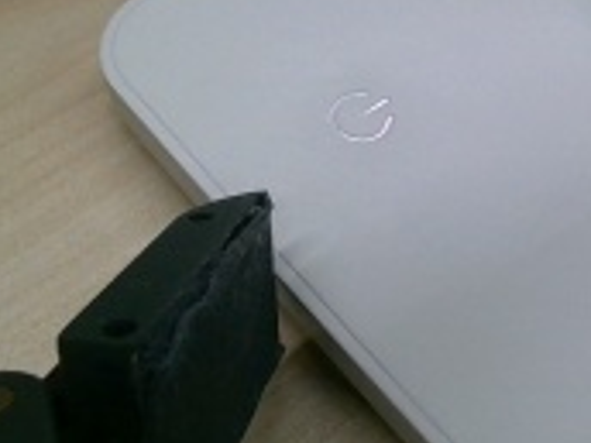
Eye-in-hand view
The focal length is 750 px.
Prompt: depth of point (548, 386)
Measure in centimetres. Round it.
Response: 10 centimetres

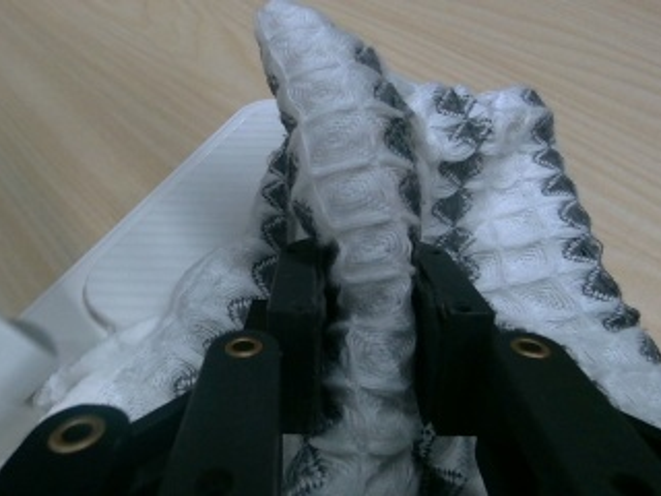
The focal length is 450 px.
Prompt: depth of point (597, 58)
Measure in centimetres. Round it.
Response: 20 centimetres

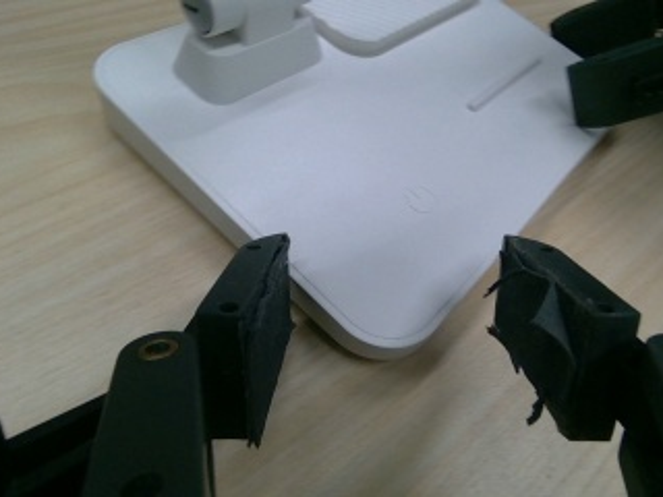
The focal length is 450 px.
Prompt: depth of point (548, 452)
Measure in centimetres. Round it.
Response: 11 centimetres

